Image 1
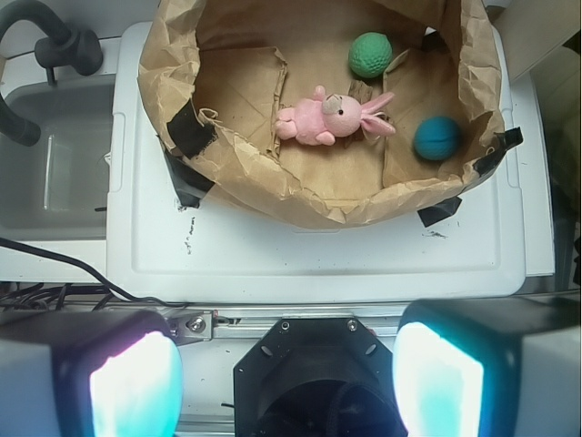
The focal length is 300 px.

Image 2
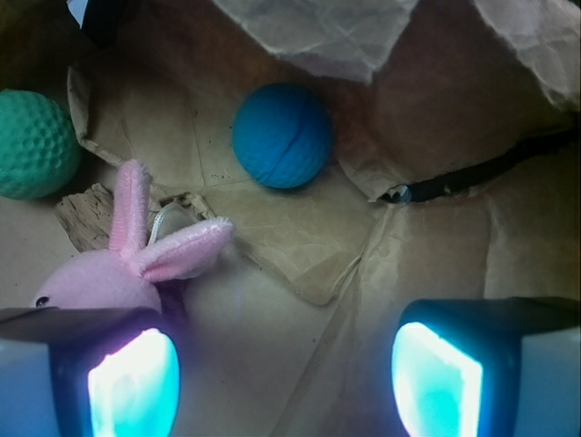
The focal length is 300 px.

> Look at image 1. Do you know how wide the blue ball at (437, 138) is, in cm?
Around 4.0 cm
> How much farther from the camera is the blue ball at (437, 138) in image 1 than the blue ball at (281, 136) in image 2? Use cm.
15.9 cm
